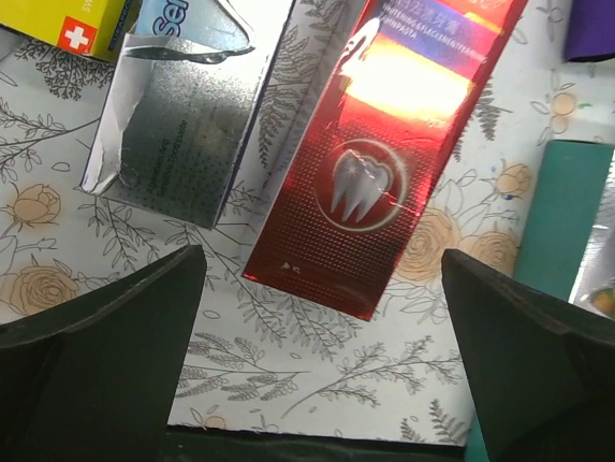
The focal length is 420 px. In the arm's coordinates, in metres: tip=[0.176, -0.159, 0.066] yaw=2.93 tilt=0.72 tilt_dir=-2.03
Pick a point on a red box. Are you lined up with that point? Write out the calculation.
Red box: at (442, 11)
Spot straight below the gripper: (317, 253)
Offset right in the picture ≈ 0.042 m
Offset up in the picture ≈ 0.086 m
Picture right, in the arm's axes = (cos(yaw), sin(yaw)) = (cos(2.93), sin(2.93)) = (-0.978, 0.210)
Picture up, in the arm's axes = (-sin(yaw), cos(yaw)) = (-0.210, -0.978)
Move = offset right × picture right + offset up × picture up = 0.042 × (-0.978, 0.210) + 0.086 × (-0.210, -0.978) = (-0.059, -0.075) m
New position = tip + move = (0.176, -0.159) + (-0.059, -0.075) = (0.117, -0.234) m
Distance to move = √((-0.059)² + (-0.075)²) = 0.095 m
Lined up (within 0.02 m)? 0.095 ≥ 0.02, so no
